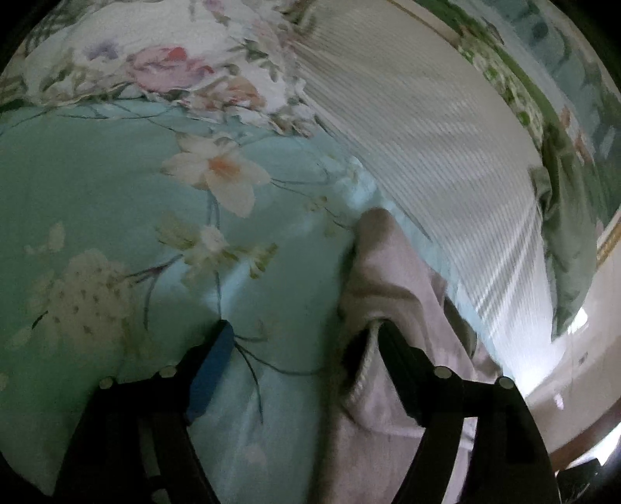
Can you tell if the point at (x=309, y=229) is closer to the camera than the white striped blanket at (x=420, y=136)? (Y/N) Y
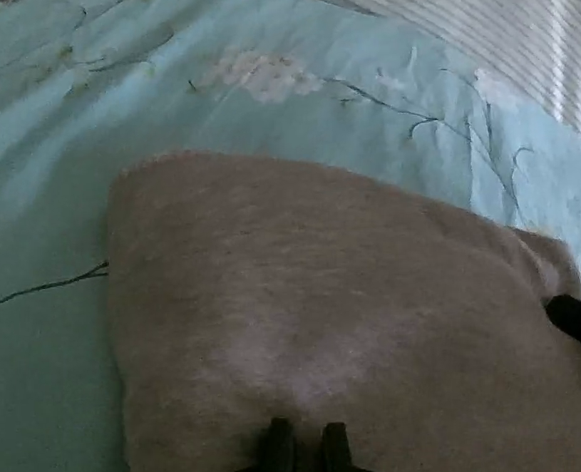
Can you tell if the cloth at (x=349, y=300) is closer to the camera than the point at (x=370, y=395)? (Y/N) N
